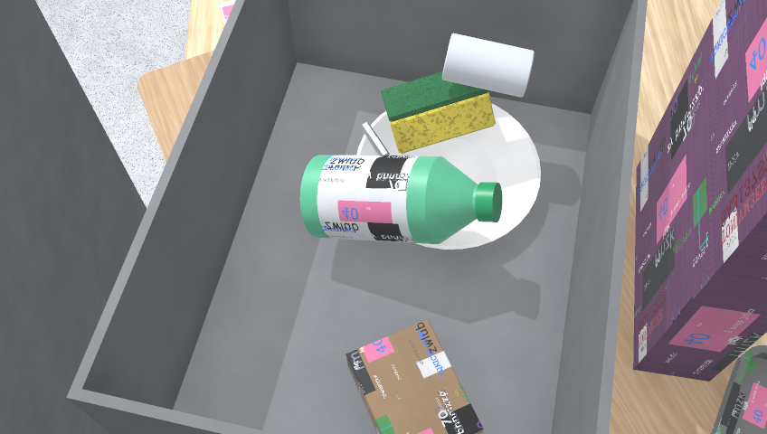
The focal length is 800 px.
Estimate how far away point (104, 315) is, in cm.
47.4
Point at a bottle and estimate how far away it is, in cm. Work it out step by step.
Pixel: (392, 198)
Opposite edges: (300, 195), (501, 202)
Size in pixels = sqrt((501 - 300)^2 + (202 - 195)^2) = 201 px
Real size: about 15.5 cm
Depth = focal length * real size / size in pixels = 800 * 15.5 / 201 = 61.7 cm
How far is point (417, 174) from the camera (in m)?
0.591
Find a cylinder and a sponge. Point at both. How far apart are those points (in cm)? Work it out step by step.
Cylinder: at (487, 65), depth: about 62.4 cm
Sponge: at (435, 111), depth: about 65.9 cm
Offset in the image plane: about 5.0 cm
Depth offset = 65.9 - 62.4 = 3.5 cm
Straight-line distance = sqrt(offset in the image plane^2 + depth offset^2) = sqrt(5.0^2 + 3.5^2) = 6.1 cm
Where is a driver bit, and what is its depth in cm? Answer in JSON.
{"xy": [374, 139], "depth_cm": 70.2}
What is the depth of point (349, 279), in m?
0.667
